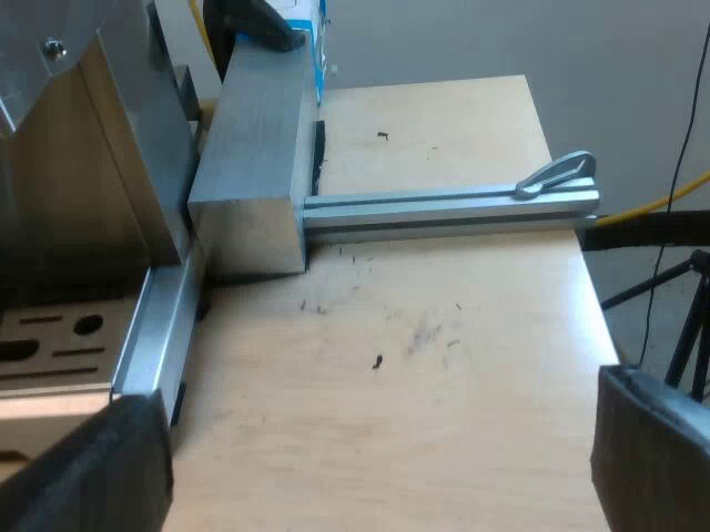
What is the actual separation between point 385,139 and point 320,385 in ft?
1.03

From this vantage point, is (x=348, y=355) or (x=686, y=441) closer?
(x=686, y=441)

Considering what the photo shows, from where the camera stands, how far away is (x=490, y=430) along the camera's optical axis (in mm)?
430

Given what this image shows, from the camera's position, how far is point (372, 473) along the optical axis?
1.363 ft

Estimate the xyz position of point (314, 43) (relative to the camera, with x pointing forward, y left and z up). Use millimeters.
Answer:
(720, 53, 248)

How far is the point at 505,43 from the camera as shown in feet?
4.11

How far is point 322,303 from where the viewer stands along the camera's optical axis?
52.8 cm

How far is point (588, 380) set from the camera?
0.45m

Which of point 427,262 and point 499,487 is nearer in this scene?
point 499,487

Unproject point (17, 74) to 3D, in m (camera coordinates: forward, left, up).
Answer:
(0.302, 0.154, 0.090)

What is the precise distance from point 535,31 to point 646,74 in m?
0.23

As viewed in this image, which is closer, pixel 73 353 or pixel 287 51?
pixel 73 353

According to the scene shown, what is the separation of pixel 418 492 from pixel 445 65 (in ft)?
3.40

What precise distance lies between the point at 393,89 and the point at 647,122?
791 mm

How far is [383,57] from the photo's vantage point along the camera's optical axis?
1.28 m

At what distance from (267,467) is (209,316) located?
14.9cm

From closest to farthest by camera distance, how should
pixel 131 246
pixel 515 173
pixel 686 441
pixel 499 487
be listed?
pixel 686 441
pixel 499 487
pixel 131 246
pixel 515 173

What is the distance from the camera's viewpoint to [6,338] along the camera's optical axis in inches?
17.75

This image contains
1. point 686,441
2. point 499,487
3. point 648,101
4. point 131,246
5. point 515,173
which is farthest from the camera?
point 648,101

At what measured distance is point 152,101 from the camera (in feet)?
1.54

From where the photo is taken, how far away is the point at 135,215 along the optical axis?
1.532 feet

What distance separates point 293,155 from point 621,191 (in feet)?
3.65

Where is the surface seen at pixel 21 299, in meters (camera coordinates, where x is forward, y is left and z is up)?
(0.479, 0.241, -0.015)
